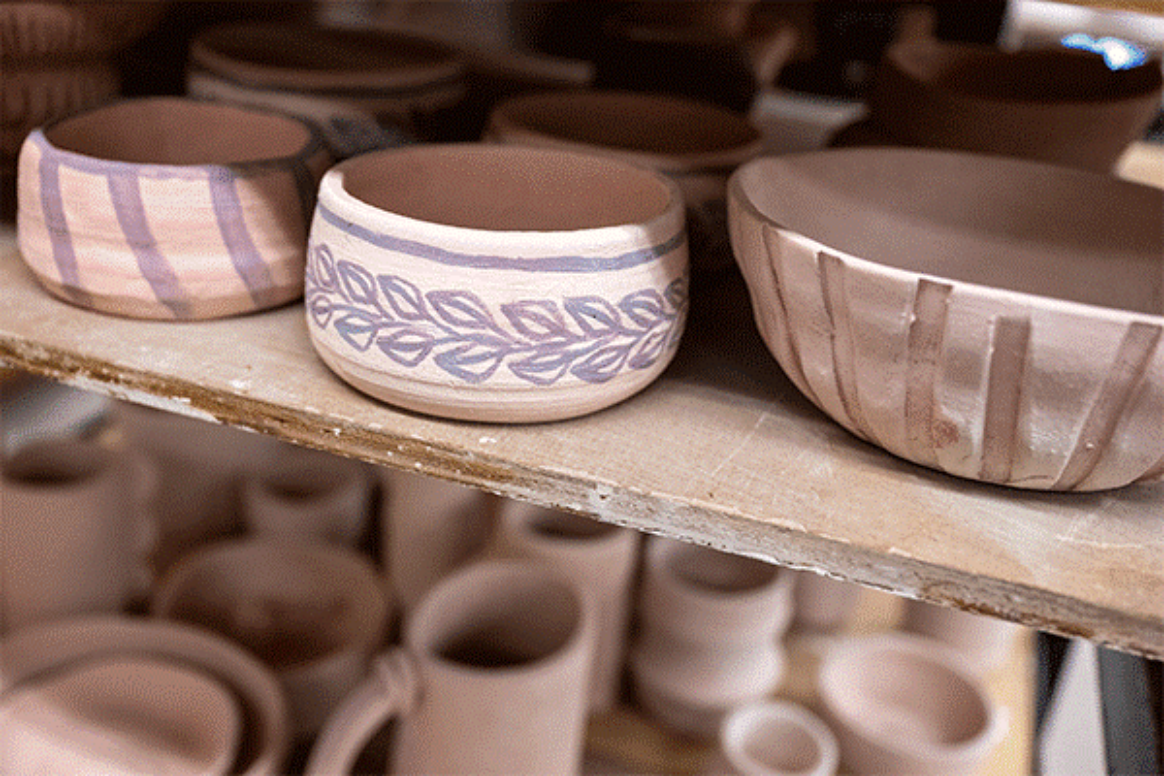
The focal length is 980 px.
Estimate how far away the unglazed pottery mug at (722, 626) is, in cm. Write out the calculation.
Endpoints: (703, 547), (703, 738)
Actual size ~ 15.2 cm
Size in the image = 738 - 547 = 191 px
Depth = focal length * actual size / size in the image = 980 * 15.2 / 191 = 78.0 cm
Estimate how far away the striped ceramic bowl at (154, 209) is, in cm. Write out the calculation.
Endpoints: (17, 207), (314, 207)
Actual size ~ 13.5 cm
Size in the image = 314 - 17 = 297 px
Depth = focal length * actual size / size in the image = 980 * 13.5 / 297 = 44.5 cm
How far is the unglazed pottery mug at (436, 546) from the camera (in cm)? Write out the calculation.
Endpoints: (405, 471), (405, 613)
Actual size ~ 12.2 cm
Size in the image = 613 - 471 = 142 px
Depth = focal length * actual size / size in the image = 980 * 12.2 / 142 = 84.2 cm
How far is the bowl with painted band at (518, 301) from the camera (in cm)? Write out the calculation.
Endpoints: (303, 284), (688, 284)
Actual size ~ 15.0 cm
Size in the image = 688 - 303 = 385 px
Depth = focal length * actual size / size in the image = 980 * 15.0 / 385 = 38.2 cm
